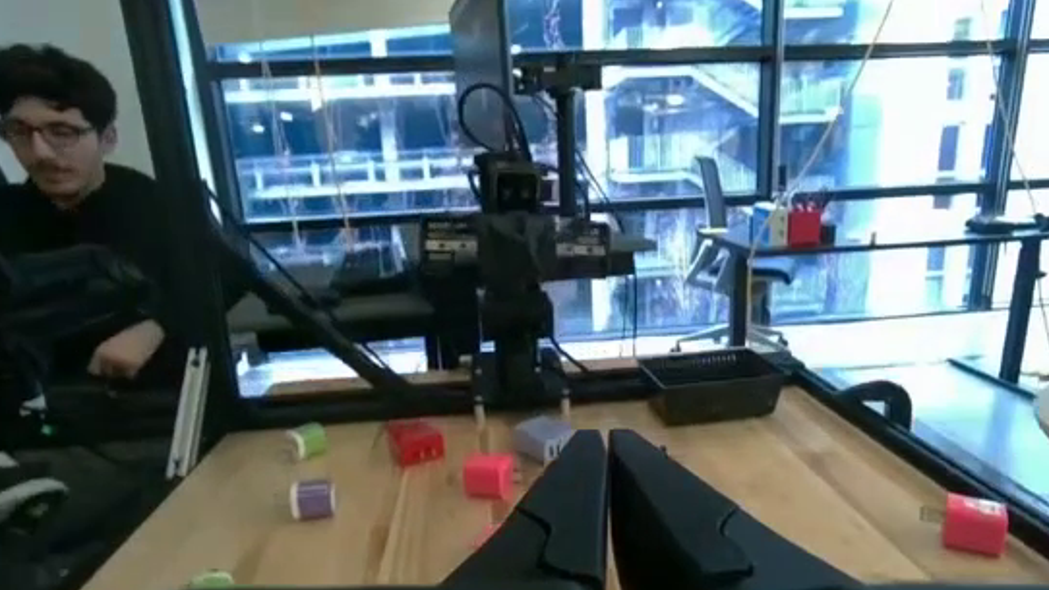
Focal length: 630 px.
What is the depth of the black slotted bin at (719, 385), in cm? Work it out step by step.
Actual size ≈ 15.2 cm
Edges: (654, 392), (785, 378)
Size in pixels = √((785 − 654)² + (392 − 378)²) = 132 px
Depth = focal length × actual size ÷ size in pixels = 630 × 15.2 ÷ 132 = 72.5 cm
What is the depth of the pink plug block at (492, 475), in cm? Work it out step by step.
Actual size ≈ 4.6 cm
Edges: (463, 474), (511, 477)
Size in pixels = √((511 − 463)² + (477 − 474)²) = 48 px
Depth = focal length × actual size ÷ size in pixels = 630 × 4.6 ÷ 48 = 60.4 cm
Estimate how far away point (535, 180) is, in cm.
62.5
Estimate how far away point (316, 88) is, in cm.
342.7
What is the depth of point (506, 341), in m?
0.776
